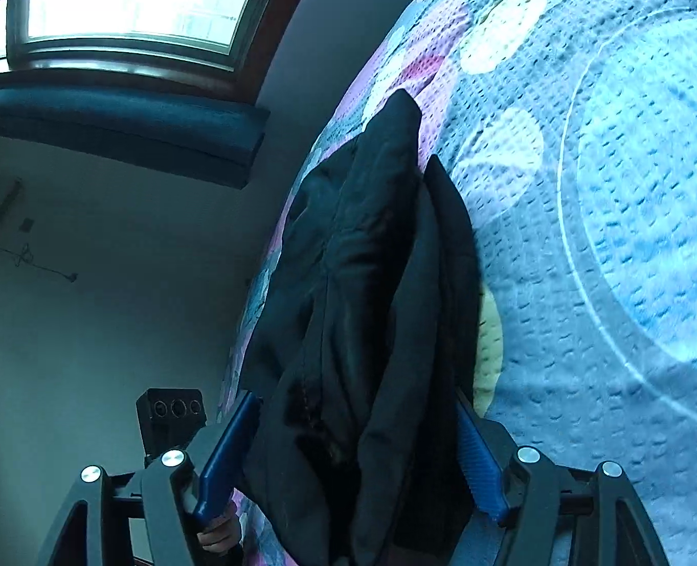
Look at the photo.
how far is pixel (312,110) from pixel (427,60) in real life 23.7 inches
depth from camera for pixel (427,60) 10.2 inches
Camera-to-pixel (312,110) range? 30.6 inches
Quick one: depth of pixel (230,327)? 55.0 inches
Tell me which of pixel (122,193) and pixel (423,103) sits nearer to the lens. Pixel (423,103)
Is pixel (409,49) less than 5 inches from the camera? Nope
